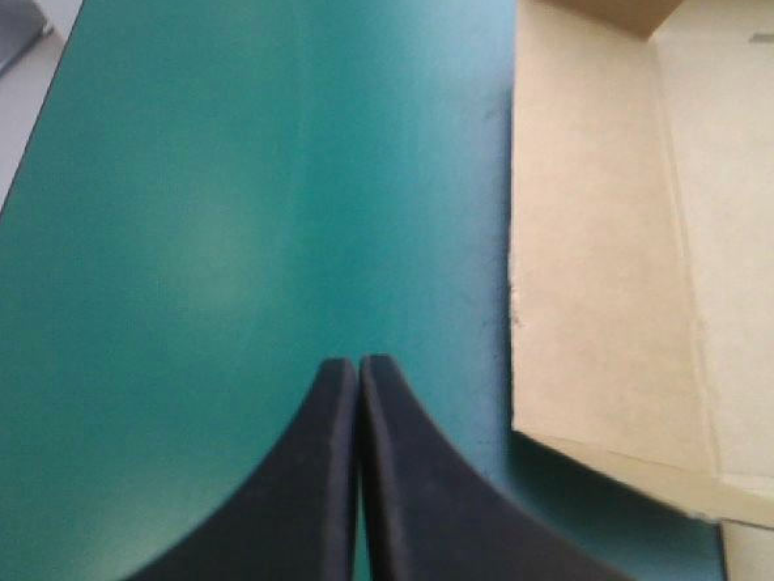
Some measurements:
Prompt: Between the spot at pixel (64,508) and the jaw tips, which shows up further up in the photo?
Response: the jaw tips

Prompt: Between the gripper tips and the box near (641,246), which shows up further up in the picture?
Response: the box near (641,246)

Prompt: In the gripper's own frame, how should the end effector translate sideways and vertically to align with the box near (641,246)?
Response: right 0.152 m; down 0.055 m

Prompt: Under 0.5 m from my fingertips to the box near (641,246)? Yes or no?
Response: yes

